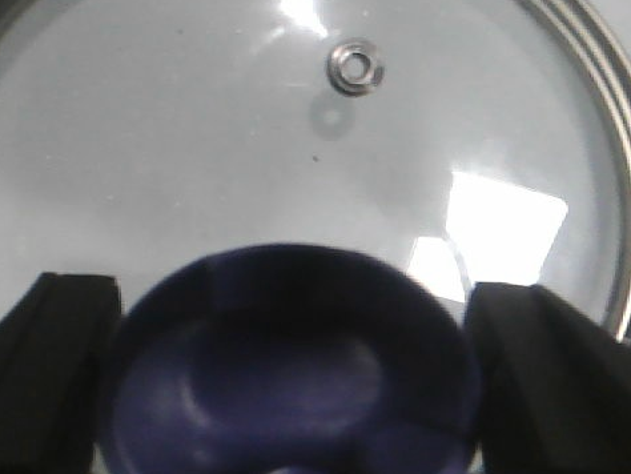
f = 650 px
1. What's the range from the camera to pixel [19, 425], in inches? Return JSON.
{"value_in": 3.0}
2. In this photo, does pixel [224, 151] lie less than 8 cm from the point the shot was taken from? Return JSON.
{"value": false}
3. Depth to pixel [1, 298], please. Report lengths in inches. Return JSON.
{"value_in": 6.2}
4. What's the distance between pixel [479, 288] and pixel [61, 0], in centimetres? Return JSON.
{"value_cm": 10.1}
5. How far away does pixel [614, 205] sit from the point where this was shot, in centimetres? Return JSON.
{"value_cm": 15.6}
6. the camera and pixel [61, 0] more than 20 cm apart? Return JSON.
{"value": false}
